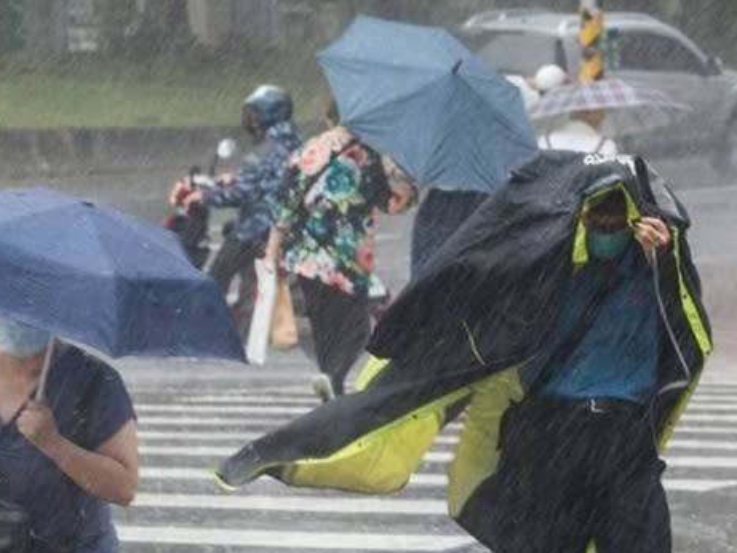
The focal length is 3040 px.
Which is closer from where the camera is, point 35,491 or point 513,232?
point 35,491

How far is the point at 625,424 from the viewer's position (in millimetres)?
7542

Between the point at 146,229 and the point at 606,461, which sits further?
the point at 606,461

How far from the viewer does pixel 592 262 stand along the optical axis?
24.8 ft

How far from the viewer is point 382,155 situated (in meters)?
14.2

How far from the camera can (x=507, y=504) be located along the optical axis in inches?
300

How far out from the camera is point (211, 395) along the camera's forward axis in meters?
16.5

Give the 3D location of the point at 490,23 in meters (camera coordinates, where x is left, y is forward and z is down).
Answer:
(-1.43, 35.85, -2.99)

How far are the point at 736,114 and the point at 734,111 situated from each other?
103 mm

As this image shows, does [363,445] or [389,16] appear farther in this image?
[389,16]

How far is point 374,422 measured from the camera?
7.45m

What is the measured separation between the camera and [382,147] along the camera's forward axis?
44.4 ft

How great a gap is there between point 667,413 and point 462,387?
58 centimetres

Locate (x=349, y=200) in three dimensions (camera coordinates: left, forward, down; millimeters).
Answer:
(92, 14555, -363)

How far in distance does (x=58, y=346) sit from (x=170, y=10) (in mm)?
39871

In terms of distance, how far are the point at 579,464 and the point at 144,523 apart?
13.9 ft

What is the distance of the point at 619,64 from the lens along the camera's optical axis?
36.3 metres

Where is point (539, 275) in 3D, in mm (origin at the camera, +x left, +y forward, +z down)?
(-415, 7384, -2)

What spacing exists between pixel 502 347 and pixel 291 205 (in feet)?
24.0

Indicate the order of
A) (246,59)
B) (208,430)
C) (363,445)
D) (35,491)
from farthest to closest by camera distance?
(246,59)
(208,430)
(363,445)
(35,491)

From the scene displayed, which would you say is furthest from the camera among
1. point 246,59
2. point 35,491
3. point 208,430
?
point 246,59

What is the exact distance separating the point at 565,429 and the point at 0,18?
3808 cm

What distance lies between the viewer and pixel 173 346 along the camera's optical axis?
5977 mm
